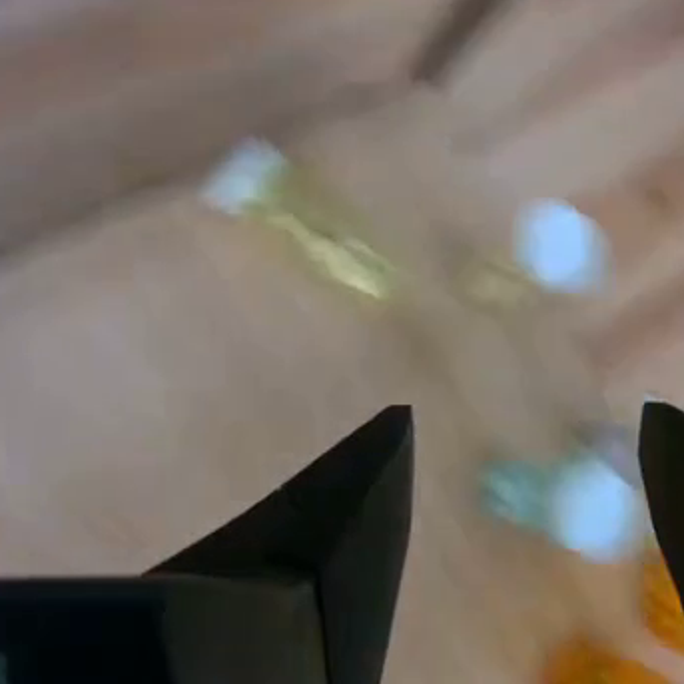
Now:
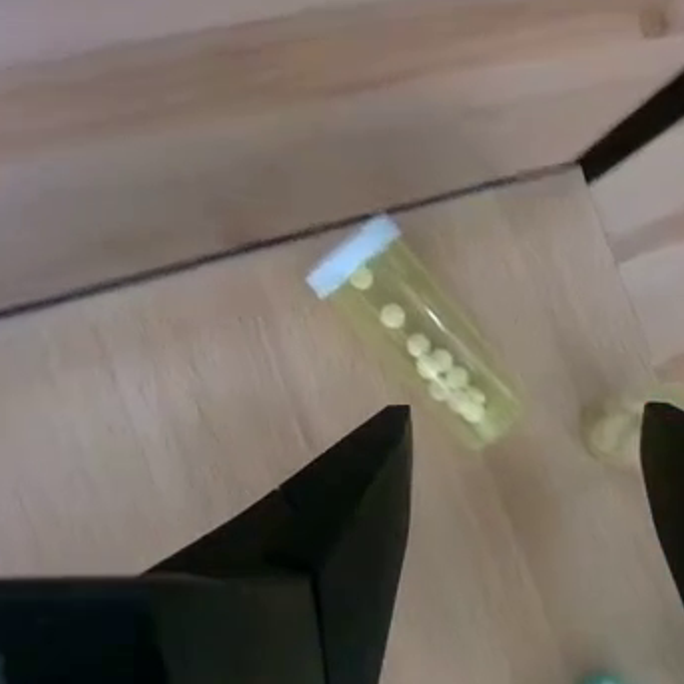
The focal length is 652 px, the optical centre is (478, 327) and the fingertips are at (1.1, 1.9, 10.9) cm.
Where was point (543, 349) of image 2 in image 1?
[411, 227]
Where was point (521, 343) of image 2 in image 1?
[392, 225]
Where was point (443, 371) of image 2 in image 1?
[335, 256]
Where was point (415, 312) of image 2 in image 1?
[302, 213]
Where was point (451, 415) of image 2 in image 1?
[346, 286]
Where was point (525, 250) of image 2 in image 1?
[381, 150]
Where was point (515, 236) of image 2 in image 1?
[370, 140]
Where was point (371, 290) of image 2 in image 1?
[264, 201]
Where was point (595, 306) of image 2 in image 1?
[447, 187]
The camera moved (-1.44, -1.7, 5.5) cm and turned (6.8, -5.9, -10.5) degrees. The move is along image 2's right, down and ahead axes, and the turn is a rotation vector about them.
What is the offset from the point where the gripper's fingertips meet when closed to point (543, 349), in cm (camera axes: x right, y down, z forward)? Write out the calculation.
Match in image 1: (411, 227)
Lens distortion: small
With the camera's turn undone = (411, 227) rotated by (-6.8, 5.9, 10.5) degrees = (490, 301)
Parallax in x = 490 - 543 = -53 px
Pixels from centre = 490 - 478 = 12 px
Depth = (focal length * move right - pixels from centre * move ahead) / parallax = (652 * (-1.44) - 12 * 5.5) / (-53) = (-938.88 - 66) / (-53) = -1004.88 / (-53) = 19.0 cm
Right of the camera = (x - centre x) * depth / focal length = (543 - 478) * 19.0 / 652 = 1.9 cm
Down from the camera = (y - centre y) * depth / focal length = (349 - 327) * 19.0 / 652 = 0.6 cm
From the fingertips = (right, down, depth) - fingertips = (1.9, 0.6, 19.0) - (1.1, 1.9, 10.9) = (0.8, -1.3, 8.1) cm
Between the fingers? no
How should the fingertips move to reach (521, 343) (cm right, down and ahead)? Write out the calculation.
Match in image 1: (392, 225)
Lens distortion: small
With the camera's turn undone = (392, 225) rotated by (-6.8, 5.9, 10.5) degrees = (473, 296)
Parallax in x = 473 - 521 = -48 px
Pixels from centre = 473 - 478 = -5 px
Depth = (focal length * move right - pixels from centre * move ahead) / parallax = (652 * (-1.44) - (-5) * 5.5) / (-48) = (-938.88 - (-27.5)) / (-48) = -911.38 / (-48) = 19.0 cm
Right of the camera = (x - centre x) * depth / focal length = (521 - 478) * 19.0 / 652 = 1.3 cm
Down from the camera = (y - centre y) * depth / focal length = (343 - 327) * 19.0 / 652 = 0.5 cm
From the fingertips = (right, down, depth) - fingertips = (1.3, 0.5, 19.0) - (1.1, 1.9, 10.9) = (0.2, -1.4, 8.1) cm
Between the fingers? no
